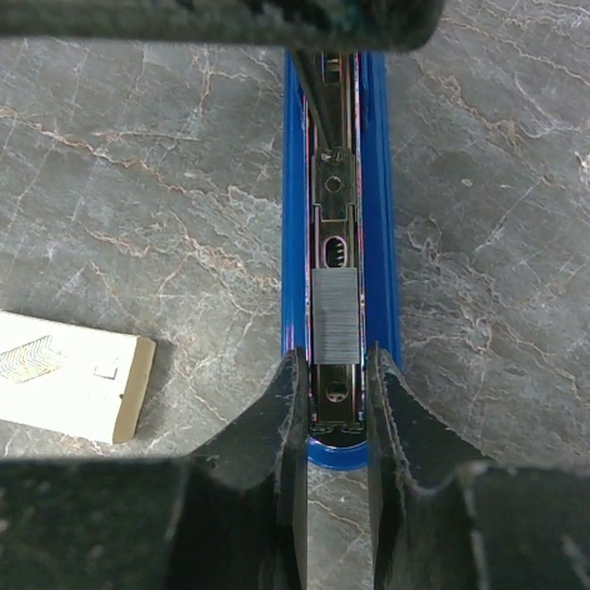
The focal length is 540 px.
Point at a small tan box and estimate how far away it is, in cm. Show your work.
Pixel: (50, 375)
Edges: (34, 425), (56, 323)
Span in the image = sqrt((56 - 34)^2 + (425 - 323)^2) = 104 px
Actual span ≈ 2.9 cm
Distance from the camera = focal length * actual span / span in the image = 540 * 2.9 / 104 = 15.1 cm
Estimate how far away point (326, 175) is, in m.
0.141
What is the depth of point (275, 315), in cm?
17.1
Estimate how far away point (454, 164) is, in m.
0.175
